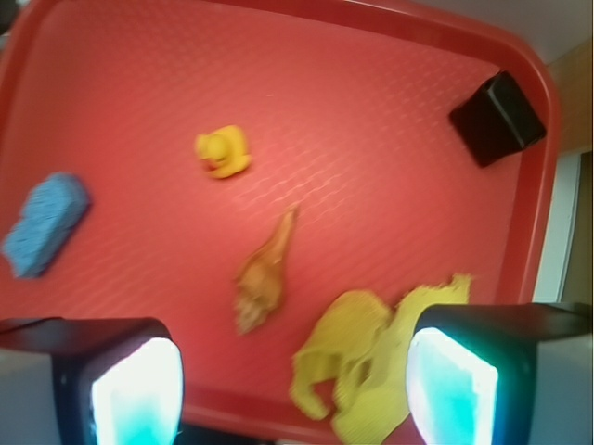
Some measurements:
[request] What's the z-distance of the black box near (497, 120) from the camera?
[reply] It's 0.174 metres away.
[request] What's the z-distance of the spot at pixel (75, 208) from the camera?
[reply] It's 0.201 metres away.
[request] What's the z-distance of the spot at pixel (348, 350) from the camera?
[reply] It's 0.174 metres away.
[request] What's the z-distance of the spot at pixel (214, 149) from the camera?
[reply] It's 0.187 metres away.
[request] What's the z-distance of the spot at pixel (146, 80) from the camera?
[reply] It's 0.213 metres away.
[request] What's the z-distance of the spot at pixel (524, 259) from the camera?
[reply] It's 0.200 metres away.
